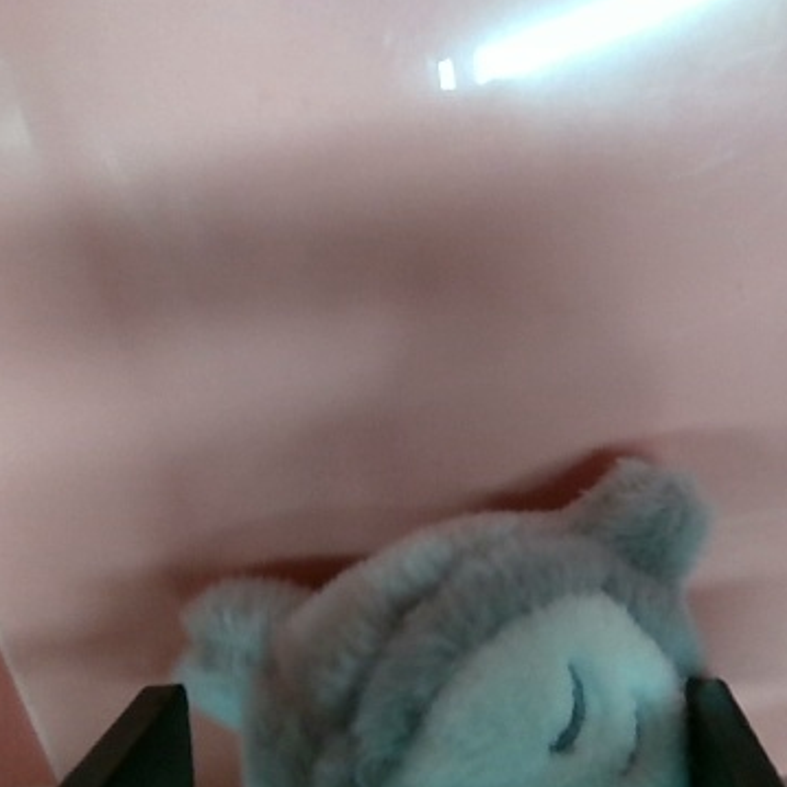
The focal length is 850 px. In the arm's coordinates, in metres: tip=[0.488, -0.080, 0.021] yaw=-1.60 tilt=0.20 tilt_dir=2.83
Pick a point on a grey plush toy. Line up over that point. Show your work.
Grey plush toy: pixel (485, 726)
Going straight down, the gripper lands at: (435, 698)
Error right in the image ~ 0.011 m
Error up in the image ~ 0.014 m (measured in the arm's xy plane; from this camera angle, the point appears below the landing spot)
Image right, in the arm's axes = (cos(yaw), sin(yaw)) = (cos(-1.60), sin(-1.60)) = (-0.029, -1.000)
Image up, in the arm's axes = (-sin(yaw), cos(yaw)) = (1.000, -0.029)
Move = error right * image right + error up * image up = 0.011 * (-0.029, -1.000) + 0.014 * (1.000, -0.029) = (0.014, -0.011) m
Goal = tip + move = (0.488, -0.080) + (0.014, -0.011) = (0.502, -0.091) m
Distance to move = sqrt(0.014**2 + (-0.011)**2) = 0.018 m
Lined up before the move (within 0.02 m)? 0.018 < 0.02, so yes
